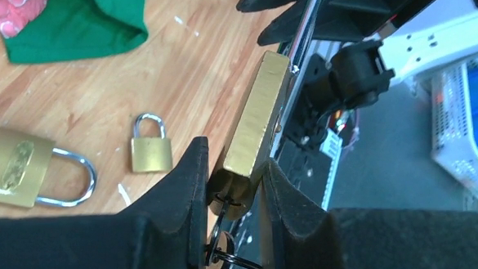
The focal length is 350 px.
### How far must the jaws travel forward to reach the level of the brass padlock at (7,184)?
Around 6.6 cm forward.

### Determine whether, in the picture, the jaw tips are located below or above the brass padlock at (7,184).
In the picture, the jaw tips are above the brass padlock at (7,184).

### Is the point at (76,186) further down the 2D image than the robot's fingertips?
Yes.

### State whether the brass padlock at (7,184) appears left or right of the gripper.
For the brass padlock at (7,184), it's left.

